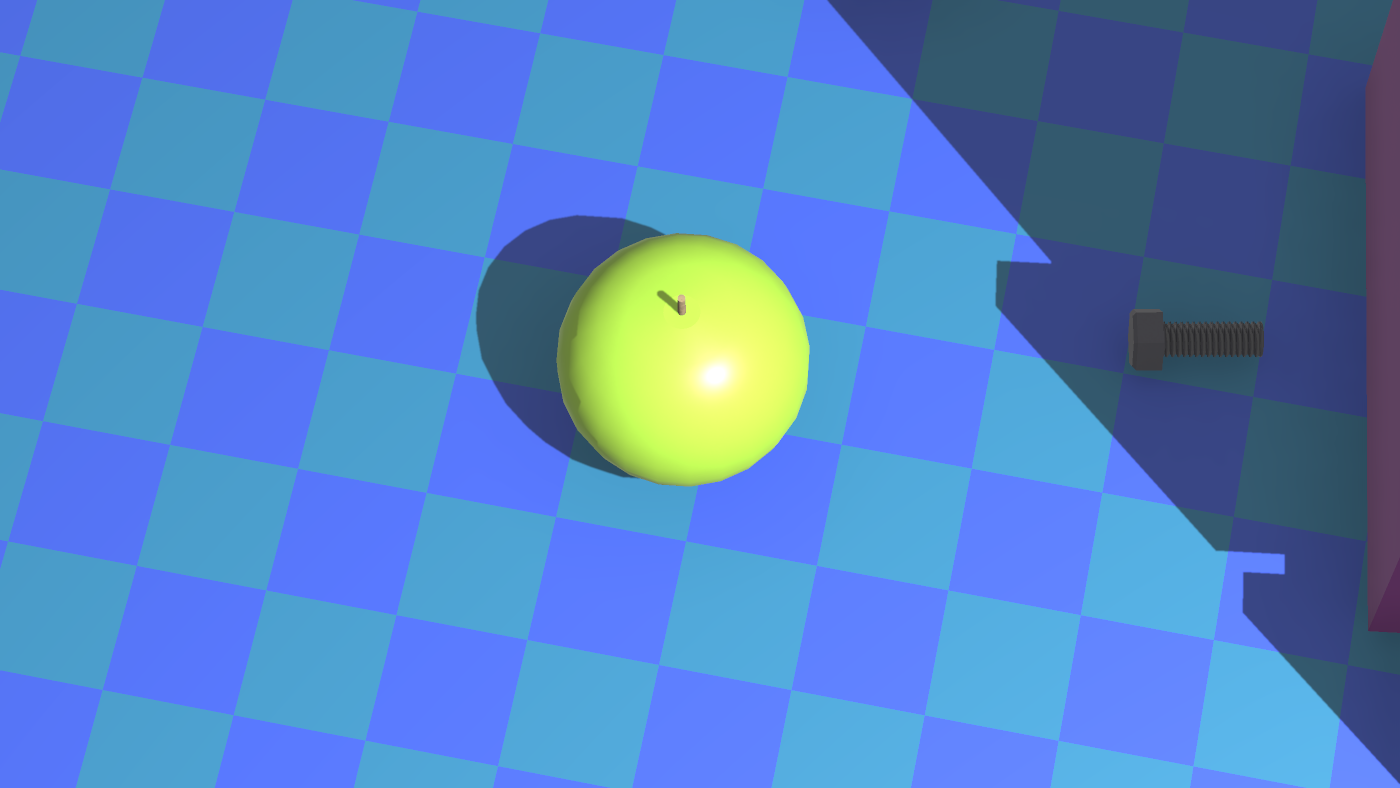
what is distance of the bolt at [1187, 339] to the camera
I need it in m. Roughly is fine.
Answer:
1.3 m.
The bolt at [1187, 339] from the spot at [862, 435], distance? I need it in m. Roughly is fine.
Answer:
0.1 m.
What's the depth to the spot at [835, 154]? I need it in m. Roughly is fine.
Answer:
1.3 m.
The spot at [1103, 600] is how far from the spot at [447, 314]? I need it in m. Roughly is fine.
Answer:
0.2 m.
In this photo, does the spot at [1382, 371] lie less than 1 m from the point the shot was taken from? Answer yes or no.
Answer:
No.
